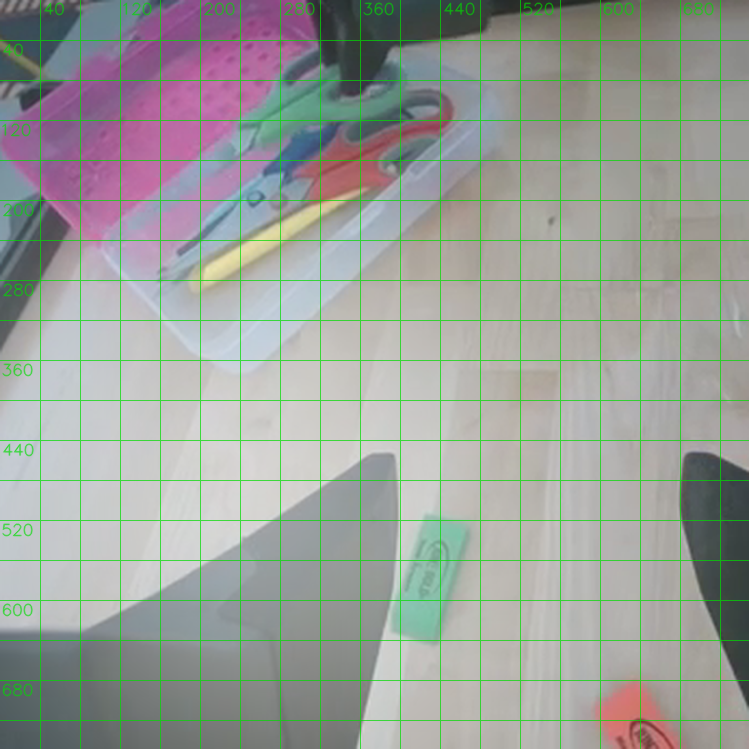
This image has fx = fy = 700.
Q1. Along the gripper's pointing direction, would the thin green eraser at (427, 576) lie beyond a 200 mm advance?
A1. no

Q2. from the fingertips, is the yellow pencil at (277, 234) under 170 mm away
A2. no

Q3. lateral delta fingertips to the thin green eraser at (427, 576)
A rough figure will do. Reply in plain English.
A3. Roughly 32 mm to the left for the thin green eraser at (427, 576).

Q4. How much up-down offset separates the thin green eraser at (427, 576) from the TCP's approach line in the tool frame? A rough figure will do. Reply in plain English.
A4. 123 mm down in the tool frame.

